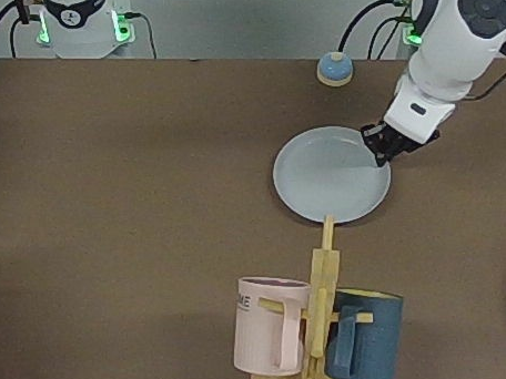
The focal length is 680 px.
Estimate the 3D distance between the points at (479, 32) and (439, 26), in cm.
5.4
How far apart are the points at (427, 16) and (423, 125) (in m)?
0.140
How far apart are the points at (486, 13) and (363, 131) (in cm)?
27.4
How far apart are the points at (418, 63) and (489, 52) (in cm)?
9.8
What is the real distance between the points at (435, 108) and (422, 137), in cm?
4.4
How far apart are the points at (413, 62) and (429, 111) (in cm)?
6.8
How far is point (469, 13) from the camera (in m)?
0.791
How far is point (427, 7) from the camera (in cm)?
85.9
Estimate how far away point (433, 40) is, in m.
0.840
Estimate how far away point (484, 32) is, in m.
0.792
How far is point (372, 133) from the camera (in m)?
1.003
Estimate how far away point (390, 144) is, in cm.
103.1
